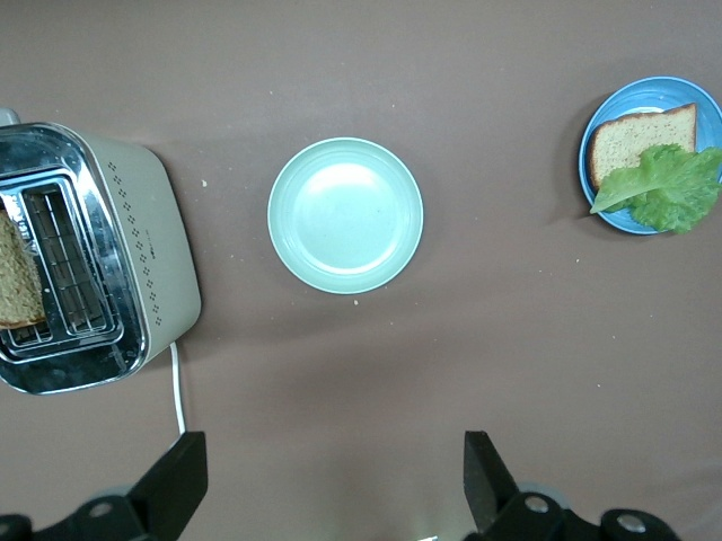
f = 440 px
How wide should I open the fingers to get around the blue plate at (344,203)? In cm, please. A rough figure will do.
20
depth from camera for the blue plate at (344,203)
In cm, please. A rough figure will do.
57
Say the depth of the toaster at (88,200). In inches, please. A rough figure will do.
15
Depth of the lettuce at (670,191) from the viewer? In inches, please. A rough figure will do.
22
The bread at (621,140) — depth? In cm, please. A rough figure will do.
56
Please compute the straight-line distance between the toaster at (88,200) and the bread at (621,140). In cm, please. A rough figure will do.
62
